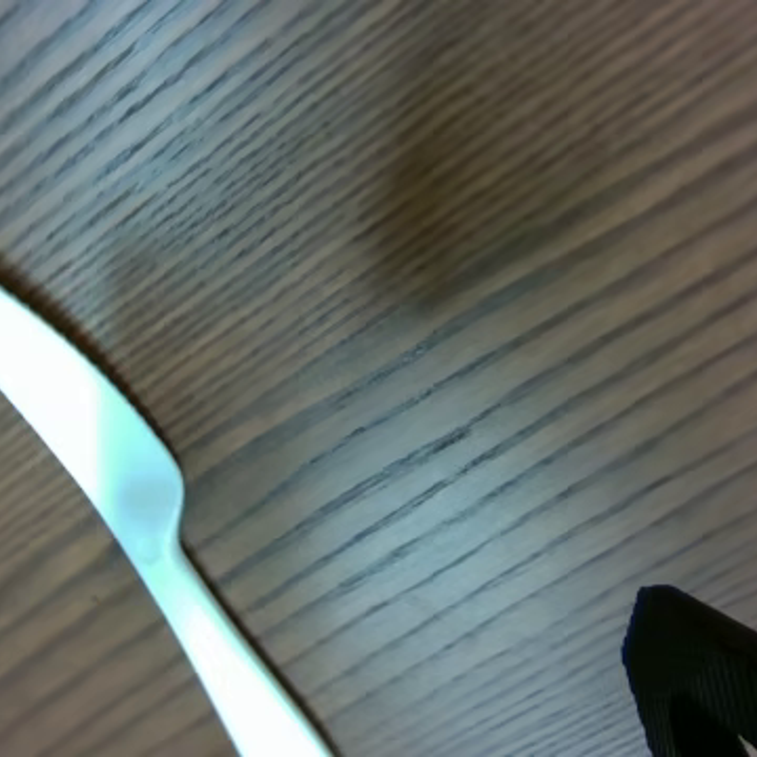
How much lateral travel brings the tool tip in line with the white plastic utensil at pixel (91, 427)?
A) right: 4.5 centimetres
B) left: 4.5 centimetres
B
By how much should the gripper move forward to bring its tips level with the white handle at pixel (263, 718)?
A) 5.3 centimetres
B) 9.3 centimetres
A
How far should the hand move laterally to line up with the white handle at pixel (263, 718)?
Left: 0.8 centimetres
how far forward along the tool axis is the white plastic utensil at pixel (91, 427) relative to the finger tips
A) 3.6 centimetres
B) 16.3 centimetres
C) 9.9 centimetres
D) 6.0 centimetres
D
Work out whether, in its camera frame, the gripper shifts up or down to point straight at the white handle at pixel (263, 718).
A) up
B) down
B
